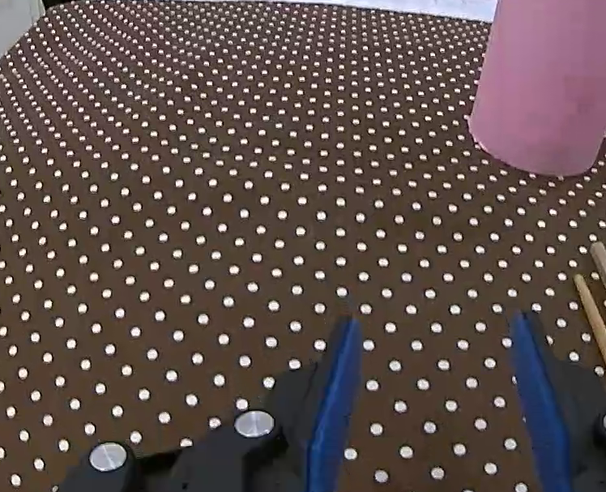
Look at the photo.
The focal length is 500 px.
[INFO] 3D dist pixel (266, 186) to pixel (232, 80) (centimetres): 11.4
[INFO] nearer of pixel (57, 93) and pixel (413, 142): pixel (413, 142)
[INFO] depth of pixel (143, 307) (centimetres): 18.7
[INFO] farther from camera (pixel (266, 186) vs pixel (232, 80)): pixel (232, 80)
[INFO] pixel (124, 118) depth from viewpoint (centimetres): 27.7
